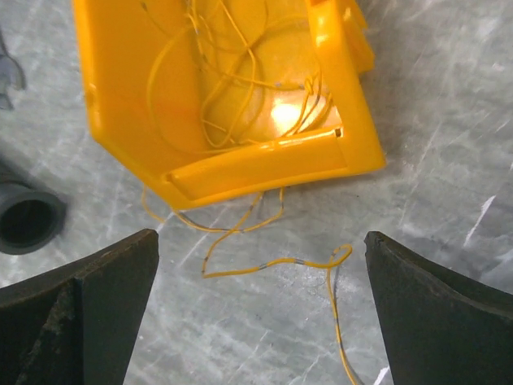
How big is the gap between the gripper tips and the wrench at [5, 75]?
318 millimeters
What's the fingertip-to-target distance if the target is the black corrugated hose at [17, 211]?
231 millimeters
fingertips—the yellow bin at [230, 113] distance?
99 millimeters
